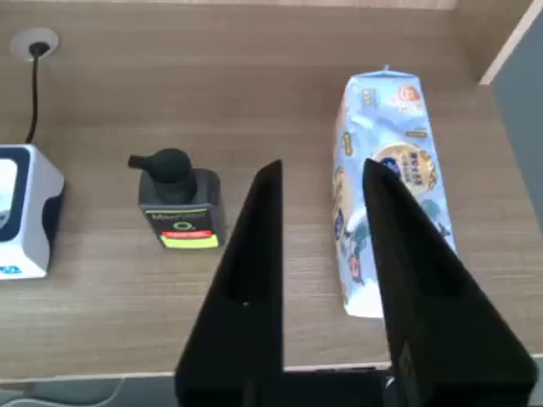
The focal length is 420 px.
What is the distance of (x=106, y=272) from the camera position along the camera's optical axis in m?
0.417

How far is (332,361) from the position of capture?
0.394 meters

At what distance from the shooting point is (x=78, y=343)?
387 mm

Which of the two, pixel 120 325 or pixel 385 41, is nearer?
pixel 120 325

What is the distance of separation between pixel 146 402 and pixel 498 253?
2.947 ft

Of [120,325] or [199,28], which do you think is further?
[199,28]

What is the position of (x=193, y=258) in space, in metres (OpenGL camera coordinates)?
(-0.078, -0.055, -0.429)

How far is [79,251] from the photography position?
1.393 ft

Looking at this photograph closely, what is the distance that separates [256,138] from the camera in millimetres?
500

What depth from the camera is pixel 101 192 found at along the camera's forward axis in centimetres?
45.5

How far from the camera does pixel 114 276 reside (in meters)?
0.417

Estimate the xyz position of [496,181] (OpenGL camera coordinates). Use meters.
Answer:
(0.271, 0.027, -0.491)

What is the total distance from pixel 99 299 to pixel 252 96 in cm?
29.3

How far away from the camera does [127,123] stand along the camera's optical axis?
49.5 cm

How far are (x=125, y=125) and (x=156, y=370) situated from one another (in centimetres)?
27.5

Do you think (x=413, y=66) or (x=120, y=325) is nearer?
(x=120, y=325)

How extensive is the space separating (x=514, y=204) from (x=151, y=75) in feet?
1.535

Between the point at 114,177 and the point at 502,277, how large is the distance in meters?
0.434

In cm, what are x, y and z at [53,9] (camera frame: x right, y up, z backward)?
(-29.1, 26.0, -55.9)

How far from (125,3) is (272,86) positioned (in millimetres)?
238

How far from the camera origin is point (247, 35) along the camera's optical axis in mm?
572
